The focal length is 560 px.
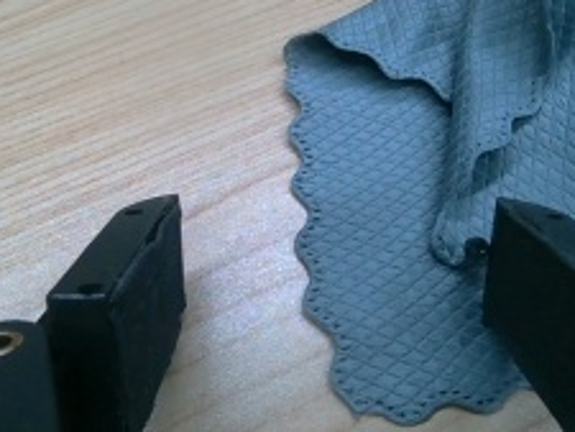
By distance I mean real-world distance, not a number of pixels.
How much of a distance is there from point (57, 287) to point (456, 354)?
0.237ft

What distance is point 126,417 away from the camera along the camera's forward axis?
2.69 inches

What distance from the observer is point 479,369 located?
0.337 ft

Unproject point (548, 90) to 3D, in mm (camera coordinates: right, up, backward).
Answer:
(58, 28, -123)

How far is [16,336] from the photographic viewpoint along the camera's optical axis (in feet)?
0.211

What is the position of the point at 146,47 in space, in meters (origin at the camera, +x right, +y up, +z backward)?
(-0.036, 0.043, -0.142)

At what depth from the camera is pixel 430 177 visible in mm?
123

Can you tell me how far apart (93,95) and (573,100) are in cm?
11.0

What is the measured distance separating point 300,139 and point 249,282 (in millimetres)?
37

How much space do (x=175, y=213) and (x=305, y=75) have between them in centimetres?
6.2

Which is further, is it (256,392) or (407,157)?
(407,157)

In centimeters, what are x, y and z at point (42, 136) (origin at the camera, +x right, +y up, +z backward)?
(-5.7, 1.8, -12.7)

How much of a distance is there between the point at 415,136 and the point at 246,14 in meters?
0.058

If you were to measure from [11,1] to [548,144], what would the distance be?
140mm

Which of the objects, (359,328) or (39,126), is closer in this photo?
(359,328)

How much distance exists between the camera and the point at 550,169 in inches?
4.12

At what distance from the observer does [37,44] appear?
14.2 cm

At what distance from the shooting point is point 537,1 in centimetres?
12.7

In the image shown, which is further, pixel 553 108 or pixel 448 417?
pixel 553 108

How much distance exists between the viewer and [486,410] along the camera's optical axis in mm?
99

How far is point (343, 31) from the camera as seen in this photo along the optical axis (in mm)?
136
